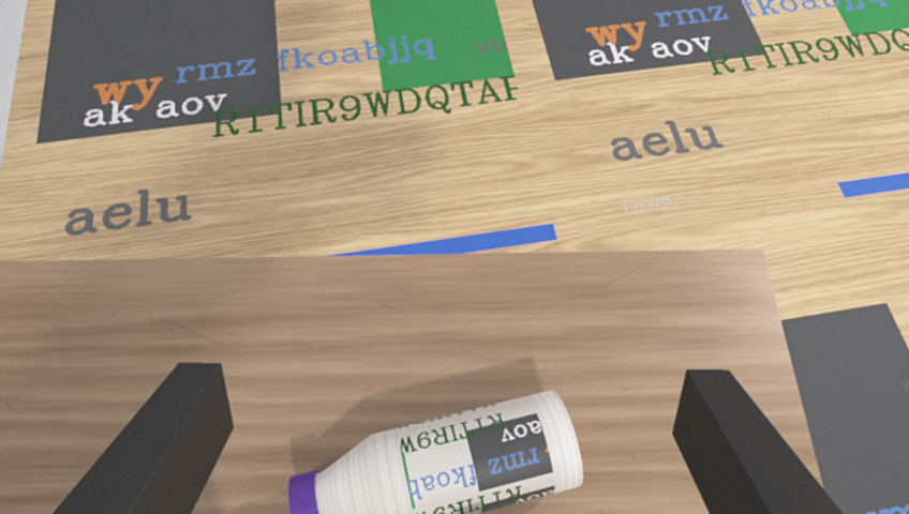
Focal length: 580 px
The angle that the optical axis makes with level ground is 67 degrees.
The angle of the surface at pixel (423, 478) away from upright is 82 degrees.
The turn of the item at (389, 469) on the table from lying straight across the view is 14 degrees.
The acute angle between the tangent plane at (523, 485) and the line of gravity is 44 degrees.
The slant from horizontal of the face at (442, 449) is 17 degrees.
